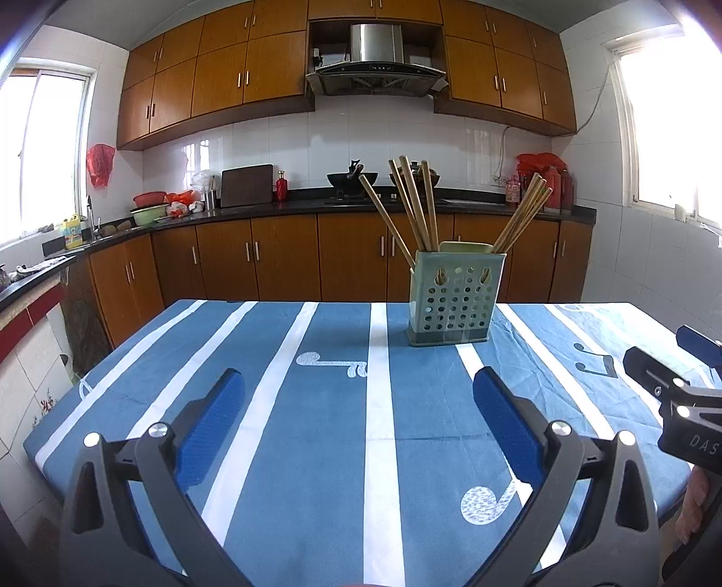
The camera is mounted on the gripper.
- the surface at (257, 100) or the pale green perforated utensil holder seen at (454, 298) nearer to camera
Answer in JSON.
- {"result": "pale green perforated utensil holder seen at (454, 298)"}
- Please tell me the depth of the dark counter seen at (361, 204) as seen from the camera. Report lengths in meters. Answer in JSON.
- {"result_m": 1.39}
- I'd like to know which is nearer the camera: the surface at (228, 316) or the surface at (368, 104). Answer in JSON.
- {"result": "surface at (228, 316)"}
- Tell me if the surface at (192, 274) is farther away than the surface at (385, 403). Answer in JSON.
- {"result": true}
